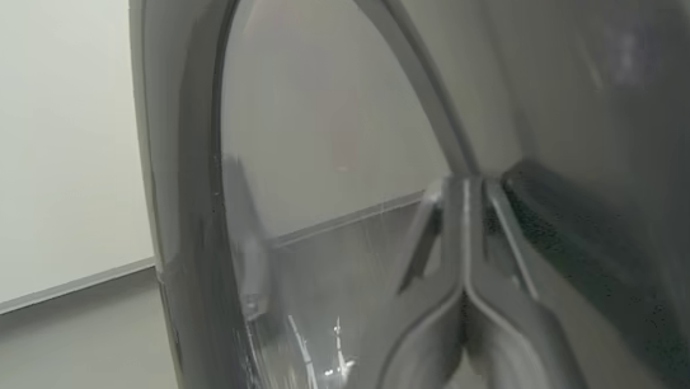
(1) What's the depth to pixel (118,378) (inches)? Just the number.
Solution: 39.5
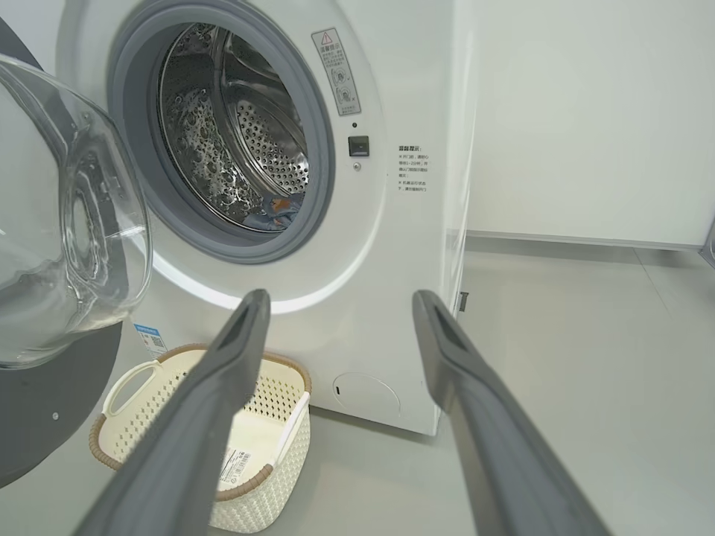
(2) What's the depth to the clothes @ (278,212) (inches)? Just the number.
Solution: 23.1
